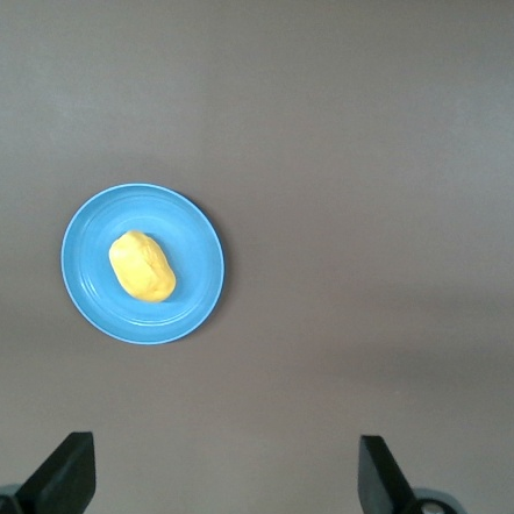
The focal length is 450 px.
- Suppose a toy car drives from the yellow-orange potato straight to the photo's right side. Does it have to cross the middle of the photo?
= yes
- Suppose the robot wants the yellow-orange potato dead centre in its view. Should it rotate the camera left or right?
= left
